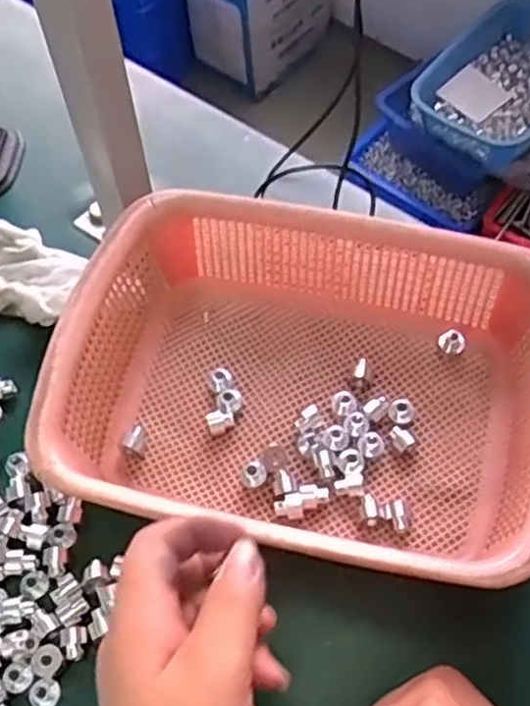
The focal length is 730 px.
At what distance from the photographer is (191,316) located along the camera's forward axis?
20.45 inches

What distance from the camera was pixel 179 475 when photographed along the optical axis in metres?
0.469

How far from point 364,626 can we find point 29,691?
0.657ft

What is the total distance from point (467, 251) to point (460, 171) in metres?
0.948

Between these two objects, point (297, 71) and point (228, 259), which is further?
point (297, 71)

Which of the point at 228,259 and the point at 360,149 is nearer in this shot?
the point at 228,259

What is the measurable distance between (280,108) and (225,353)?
1.318m

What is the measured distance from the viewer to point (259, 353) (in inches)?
20.42

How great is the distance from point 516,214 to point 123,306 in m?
0.989

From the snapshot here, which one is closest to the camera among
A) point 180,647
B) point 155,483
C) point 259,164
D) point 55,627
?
point 180,647

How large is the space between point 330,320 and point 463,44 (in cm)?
100.5

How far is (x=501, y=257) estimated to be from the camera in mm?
448

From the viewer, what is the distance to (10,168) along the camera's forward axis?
1.989 ft

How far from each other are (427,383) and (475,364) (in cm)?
3.5

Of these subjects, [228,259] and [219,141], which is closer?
[228,259]

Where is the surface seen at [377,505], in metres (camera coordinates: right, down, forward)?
(0.069, 0.094, 0.435)

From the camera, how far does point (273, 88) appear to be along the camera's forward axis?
5.421ft

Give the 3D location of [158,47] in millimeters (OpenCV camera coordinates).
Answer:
(-221, -634, 1606)

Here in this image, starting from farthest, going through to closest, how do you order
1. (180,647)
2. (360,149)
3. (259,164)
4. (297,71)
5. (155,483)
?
(297,71), (360,149), (259,164), (155,483), (180,647)

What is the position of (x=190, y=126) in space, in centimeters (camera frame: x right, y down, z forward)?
(-6.0, -18.4, 62.0)

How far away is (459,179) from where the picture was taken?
135.5cm

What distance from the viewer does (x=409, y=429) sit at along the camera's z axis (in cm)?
47.1

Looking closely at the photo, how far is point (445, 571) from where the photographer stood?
1.162 ft
